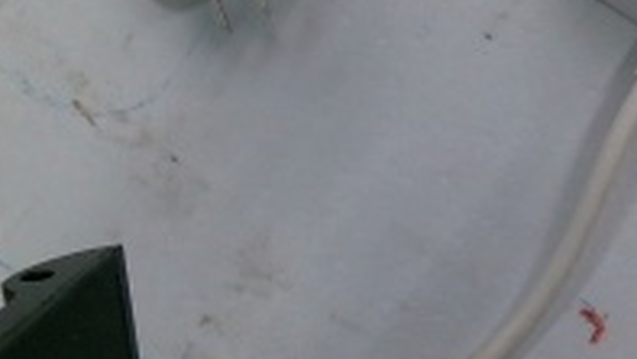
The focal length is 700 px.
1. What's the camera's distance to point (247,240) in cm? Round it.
23 cm.
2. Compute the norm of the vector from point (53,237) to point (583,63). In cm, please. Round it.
18 cm.
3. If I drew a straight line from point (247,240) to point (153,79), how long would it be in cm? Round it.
6 cm.
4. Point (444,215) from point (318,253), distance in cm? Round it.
4 cm.
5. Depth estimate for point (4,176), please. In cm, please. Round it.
24 cm.
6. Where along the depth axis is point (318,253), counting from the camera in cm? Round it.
22 cm.
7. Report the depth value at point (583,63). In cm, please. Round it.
21 cm.
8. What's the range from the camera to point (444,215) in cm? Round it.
21 cm.
